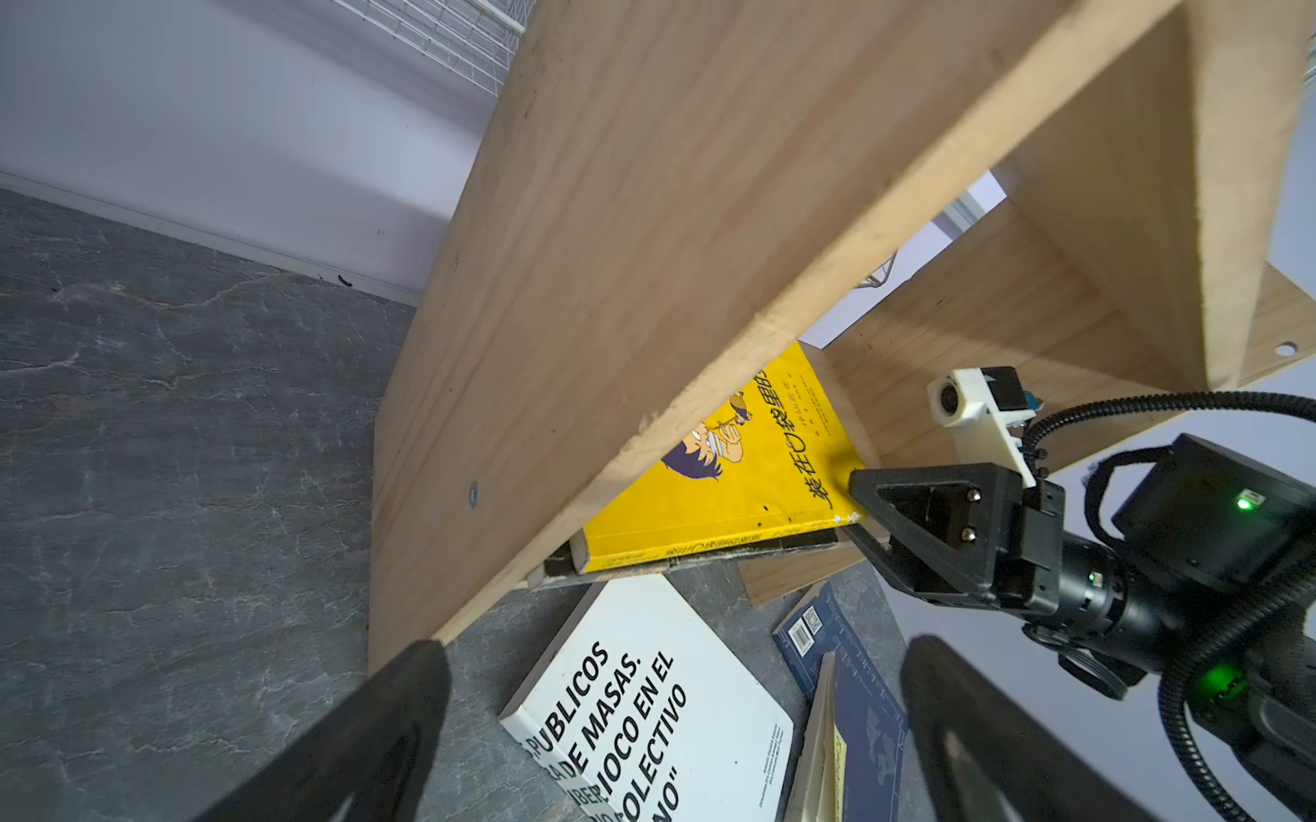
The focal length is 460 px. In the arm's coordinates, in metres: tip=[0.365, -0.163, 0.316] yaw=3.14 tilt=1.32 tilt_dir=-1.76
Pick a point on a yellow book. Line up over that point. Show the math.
Yellow book: pixel (751, 481)
Where the gripper would land: below the image
Offset right in the image ≈ 0.092 m
Offset up in the image ≈ 0.113 m
Image right, in the arm's axes = (cos(yaw), sin(yaw)) = (cos(3.14), sin(3.14)) = (-1.000, 0.002)
Image up, in the arm's axes = (-sin(yaw), cos(yaw)) = (-0.002, -1.000)
Move = offset right · image right + offset up · image up = 0.092 · (-1.000, 0.002) + 0.113 · (-0.002, -1.000) = (-0.092, -0.113) m
Target = tip + move = (0.365, -0.163) + (-0.092, -0.113) = (0.273, -0.276) m
Distance to move = √((-0.092)² + (-0.113)²) = 0.146 m
Lined up to begin with (within 0.02 m)? 0.146 ≥ 0.02, so no
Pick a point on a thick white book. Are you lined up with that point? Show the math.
Thick white book: pixel (641, 714)
Where the gripper would land: below the image
Offset right in the image ≈ 0.167 m
Offset up in the image ≈ 0.065 m
Image right, in the arm's axes = (cos(yaw), sin(yaw)) = (cos(3.14), sin(3.14)) = (-1.000, 0.002)
Image up, in the arm's axes = (-sin(yaw), cos(yaw)) = (-0.002, -1.000)
Move = offset right · image right + offset up · image up = 0.167 · (-1.000, 0.002) + 0.065 · (-0.002, -1.000) = (-0.167, -0.065) m
Target = tip + move = (0.365, -0.163) + (-0.167, -0.065) = (0.198, -0.228) m
Distance to move = √((-0.167)² + (-0.065)²) = 0.179 m
Lined up (within 0.02 m)? 0.179 ≥ 0.02, so no
